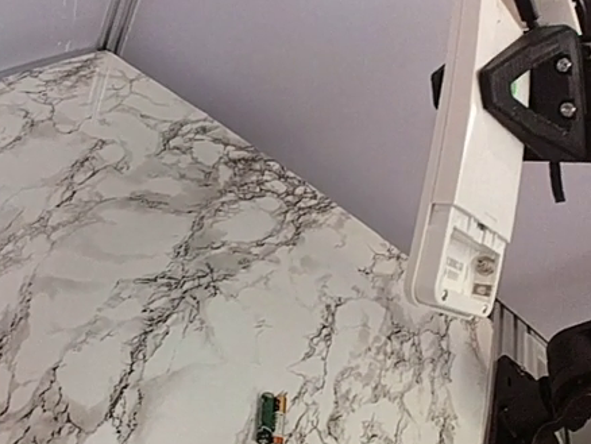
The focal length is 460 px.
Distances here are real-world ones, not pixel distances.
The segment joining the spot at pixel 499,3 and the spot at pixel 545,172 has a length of forty-four centimetres.
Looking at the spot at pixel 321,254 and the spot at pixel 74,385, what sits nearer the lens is the spot at pixel 74,385.
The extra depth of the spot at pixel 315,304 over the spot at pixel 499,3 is twenty-eight centimetres.
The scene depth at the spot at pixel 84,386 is twenty-eight centimetres.
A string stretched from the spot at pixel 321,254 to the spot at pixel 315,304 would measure eight centimetres.
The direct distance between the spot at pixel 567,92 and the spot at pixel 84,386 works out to thirty-four centimetres.
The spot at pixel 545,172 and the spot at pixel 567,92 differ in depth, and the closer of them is the spot at pixel 567,92.
